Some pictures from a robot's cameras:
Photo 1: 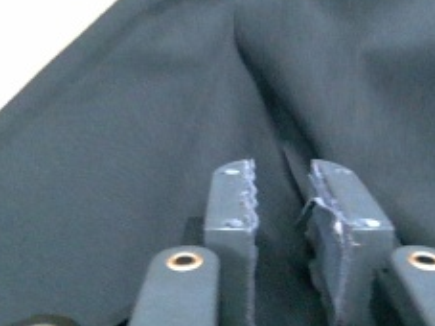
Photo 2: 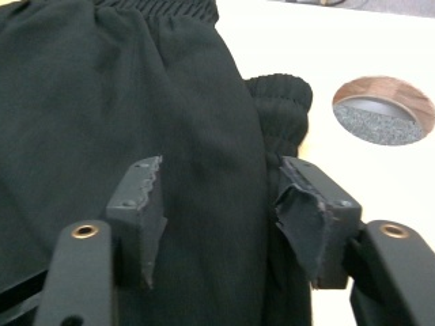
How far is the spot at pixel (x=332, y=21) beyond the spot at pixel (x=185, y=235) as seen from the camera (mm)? 86 mm
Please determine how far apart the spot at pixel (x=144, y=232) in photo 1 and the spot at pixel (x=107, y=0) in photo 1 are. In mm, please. 113 mm
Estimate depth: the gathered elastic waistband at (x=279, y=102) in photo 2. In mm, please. 165 mm
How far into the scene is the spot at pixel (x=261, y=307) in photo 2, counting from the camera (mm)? 97 mm
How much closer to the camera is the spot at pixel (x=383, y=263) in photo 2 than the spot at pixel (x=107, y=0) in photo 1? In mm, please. 137 mm
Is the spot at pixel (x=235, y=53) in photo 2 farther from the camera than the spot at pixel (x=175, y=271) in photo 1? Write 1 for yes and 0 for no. 1
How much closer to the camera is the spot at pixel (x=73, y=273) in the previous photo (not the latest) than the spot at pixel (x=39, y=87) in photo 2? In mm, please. 49 mm
